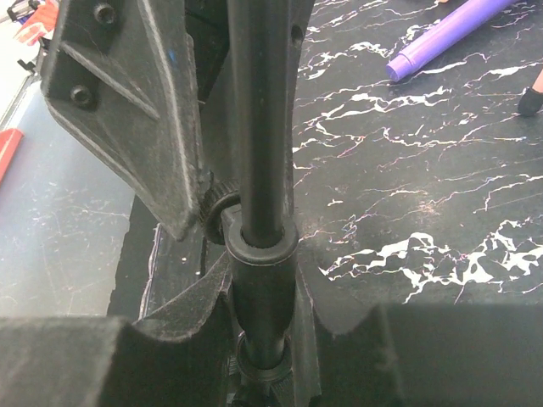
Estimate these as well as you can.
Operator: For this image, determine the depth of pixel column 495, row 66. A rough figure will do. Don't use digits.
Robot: forty-two centimetres
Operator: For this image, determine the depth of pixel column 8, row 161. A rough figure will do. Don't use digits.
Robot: seventy-two centimetres
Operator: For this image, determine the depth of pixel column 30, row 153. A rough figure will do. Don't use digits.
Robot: seventy-two centimetres
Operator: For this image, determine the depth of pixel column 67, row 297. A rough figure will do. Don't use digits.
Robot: forty-six centimetres
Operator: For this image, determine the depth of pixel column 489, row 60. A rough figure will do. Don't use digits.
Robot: forty-three centimetres
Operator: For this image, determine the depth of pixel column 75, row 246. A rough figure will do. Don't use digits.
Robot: fifty-one centimetres
